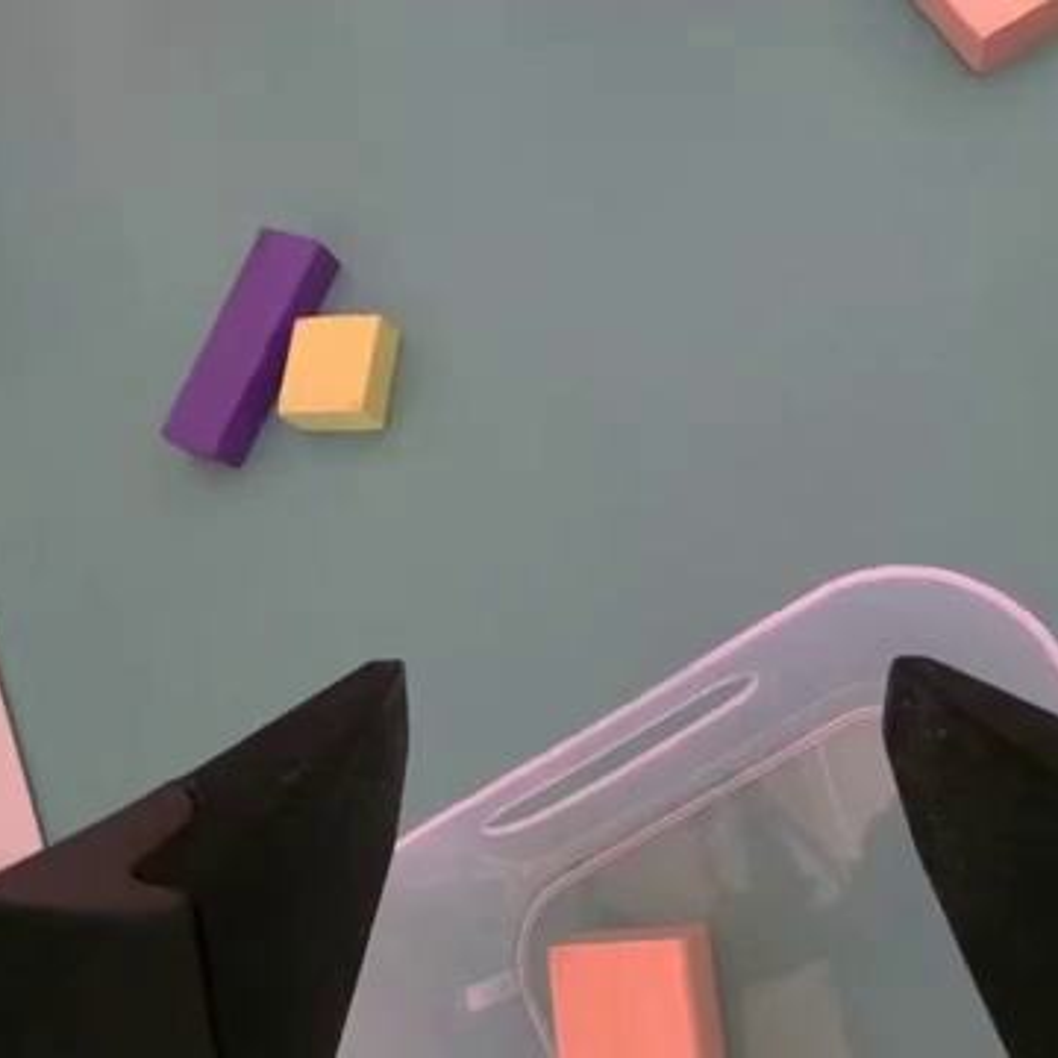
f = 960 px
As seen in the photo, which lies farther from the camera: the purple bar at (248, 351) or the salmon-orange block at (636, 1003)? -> the purple bar
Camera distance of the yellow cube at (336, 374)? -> approximately 28.3 cm
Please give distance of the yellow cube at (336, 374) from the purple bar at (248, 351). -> approximately 3.5 cm
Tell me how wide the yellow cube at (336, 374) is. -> approximately 3.3 cm
